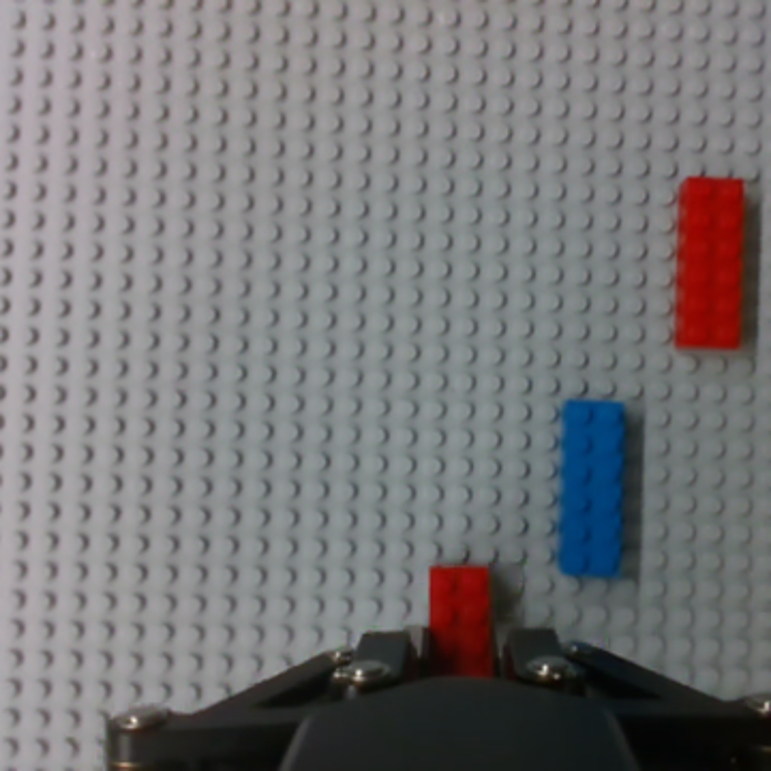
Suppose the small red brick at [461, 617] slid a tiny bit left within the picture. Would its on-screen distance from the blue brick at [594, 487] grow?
yes
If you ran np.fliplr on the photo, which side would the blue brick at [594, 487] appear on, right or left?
left
